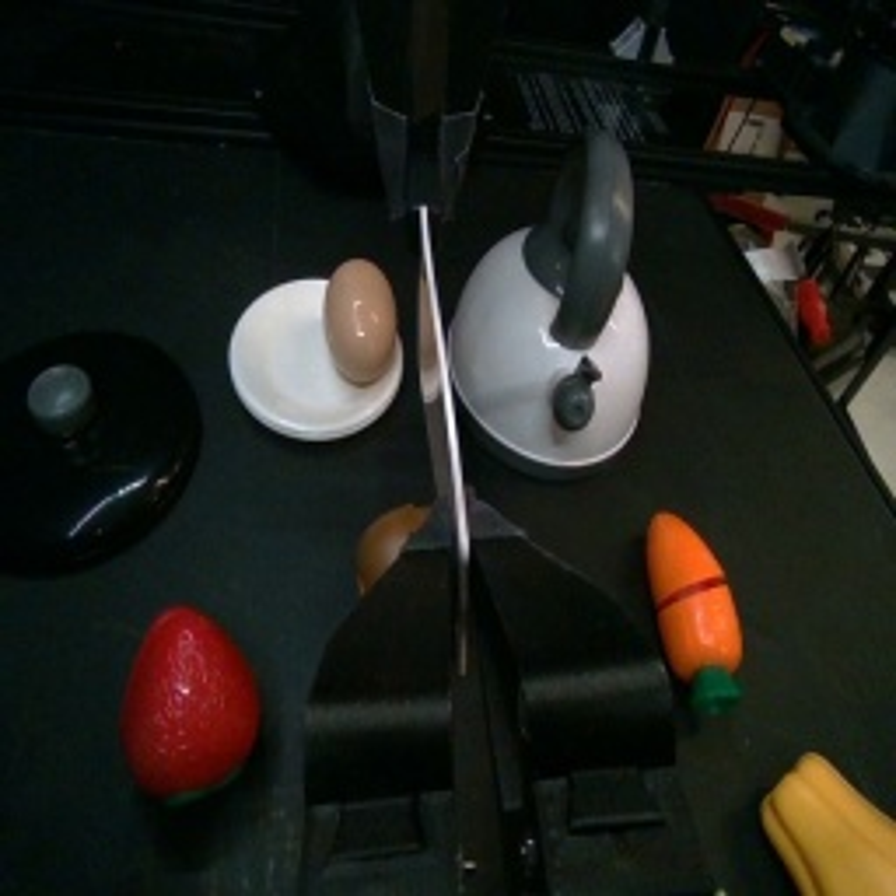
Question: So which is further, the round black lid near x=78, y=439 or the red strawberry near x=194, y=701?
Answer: The round black lid is the more distant one.

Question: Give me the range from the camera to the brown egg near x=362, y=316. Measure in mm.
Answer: Maybe 327 millimetres.

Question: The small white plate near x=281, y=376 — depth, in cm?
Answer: 34.1 centimetres from the camera.

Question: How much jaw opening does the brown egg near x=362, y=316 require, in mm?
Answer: Roughly 43 millimetres.

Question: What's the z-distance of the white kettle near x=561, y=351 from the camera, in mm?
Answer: Around 304 millimetres.

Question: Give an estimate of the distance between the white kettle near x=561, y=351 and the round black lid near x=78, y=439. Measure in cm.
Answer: About 26.0 centimetres.

